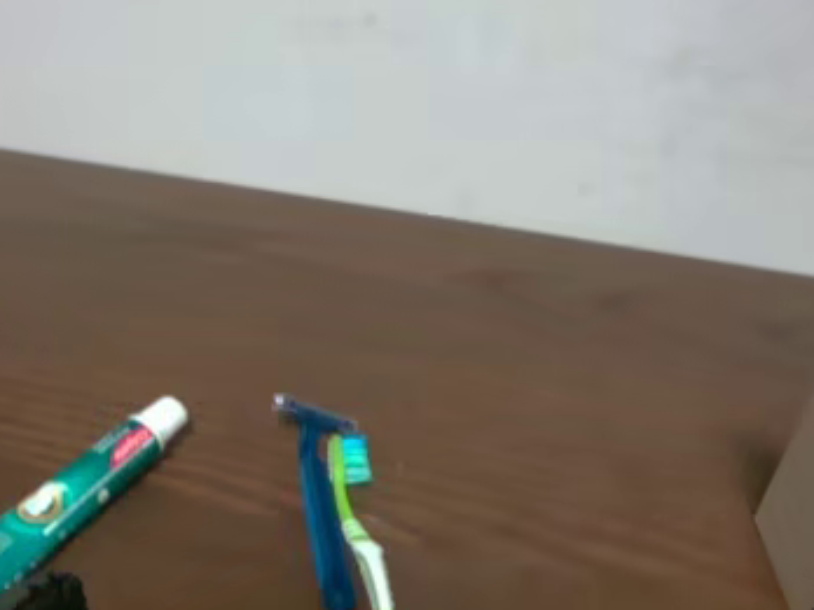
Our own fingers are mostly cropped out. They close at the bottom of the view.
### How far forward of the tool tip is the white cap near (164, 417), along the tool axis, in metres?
0.224 m.

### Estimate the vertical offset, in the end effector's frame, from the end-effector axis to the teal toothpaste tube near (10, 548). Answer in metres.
Down: 0.123 m.

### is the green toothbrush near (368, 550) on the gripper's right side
No.

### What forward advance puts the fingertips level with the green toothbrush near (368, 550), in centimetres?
16.6 cm.

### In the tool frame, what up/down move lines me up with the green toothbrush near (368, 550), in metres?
Down: 0.139 m.

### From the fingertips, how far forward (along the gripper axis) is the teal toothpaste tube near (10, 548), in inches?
5.8 in.

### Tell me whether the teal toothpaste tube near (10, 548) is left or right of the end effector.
Left.

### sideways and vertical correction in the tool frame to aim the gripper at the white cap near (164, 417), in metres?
Left: 0.122 m, then down: 0.112 m.

